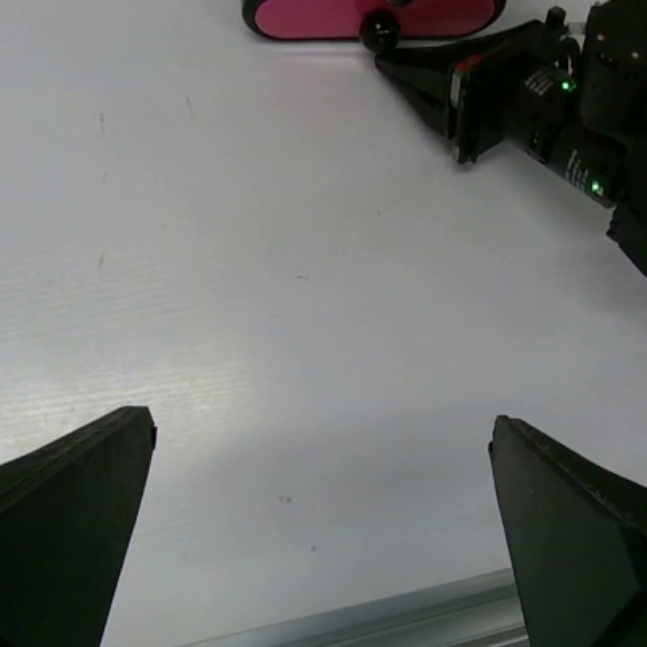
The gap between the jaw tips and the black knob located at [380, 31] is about 0.400m.
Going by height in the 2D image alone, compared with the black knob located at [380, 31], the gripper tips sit lower.
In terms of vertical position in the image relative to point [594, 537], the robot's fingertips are further up.
